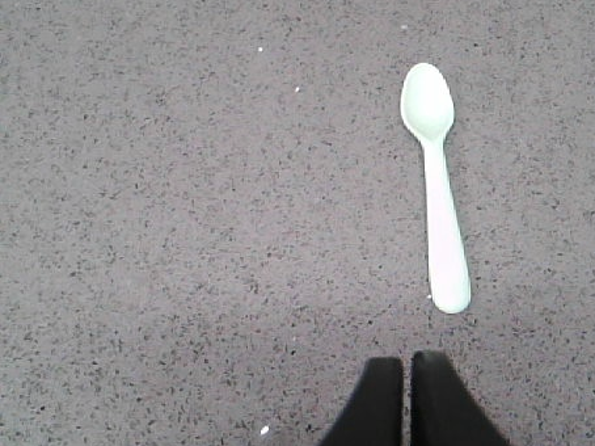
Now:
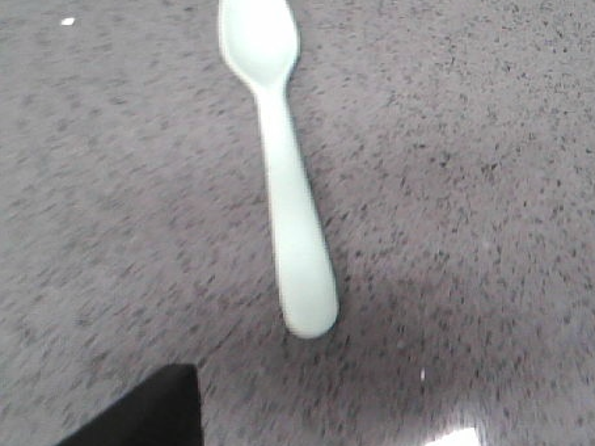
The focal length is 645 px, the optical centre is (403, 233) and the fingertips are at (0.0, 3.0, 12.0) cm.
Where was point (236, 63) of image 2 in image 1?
[410, 125]
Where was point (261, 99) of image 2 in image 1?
[426, 149]
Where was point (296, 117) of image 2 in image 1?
[449, 165]
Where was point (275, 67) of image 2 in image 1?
[438, 128]
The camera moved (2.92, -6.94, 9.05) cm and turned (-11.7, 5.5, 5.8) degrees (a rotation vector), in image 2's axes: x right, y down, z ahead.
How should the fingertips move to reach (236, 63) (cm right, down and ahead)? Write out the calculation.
In image 1: (410, 125)
Lens distortion: small
Corrected for the turn = (410, 125) rotated by (11.7, -5.5, -5.8) degrees = (328, -15)
Parallax in x = 328 - 236 = 92 px
Pixels from centre = 328 - 403 = -75 px
Depth = (focal length * move right - pixels from centre * move ahead) / parallax = (645 * 2.92 - (-75) * 9.05) / 92 = (1883.4 - (-678.75)) / 92 = 2562.15 / 92 = 27.8 cm
Right of the camera = (x - centre x) * depth / focal length = (236 - 403) * 27.8 / 645 = -7.2 cm
Down from the camera = (y - centre y) * depth / focal length = (63 - 233) * 27.8 / 645 = -7.3 cm
Offset = (right, down, depth) - fingertips = (-7.2, -7.3, 27.8) - (0.0, 3.0, 12.0) = (-7.2, -10.3, 15.8) cm
Between the fingers? no
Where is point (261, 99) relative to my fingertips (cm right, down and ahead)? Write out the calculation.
In image 1: (426, 149)
Lens distortion: small
Corrected for the turn = (426, 149) rotated by (11.7, -5.5, -5.8) degrees = (348, 10)
Parallax in y = 10 - 99 = -89 px
Pixels from centre = 10 - 233 = -223 px
Depth = (focal length * move down - pixels from centre * move ahead) / parallax = (645 * (-6.94) - (-223) * 9.05) / (-89) = (-4476.3 - (-2018.15)) / (-89) = -2458.15 / (-89) = 27.6 cm
Right of the camera = (x - centre x) * depth / focal length = (261 - 403) * 27.6 / 645 = -6.1 cm
Down from the camera = (y - centre y) * depth / focal length = (99 - 233) * 27.6 / 645 = -5.7 cm
Offset = (right, down, depth) - fingertips = (-6.1, -5.7, 27.6) - (0.0, 3.0, 12.0) = (-6.1, -8.7, 15.6) cm
Between the fingers? no
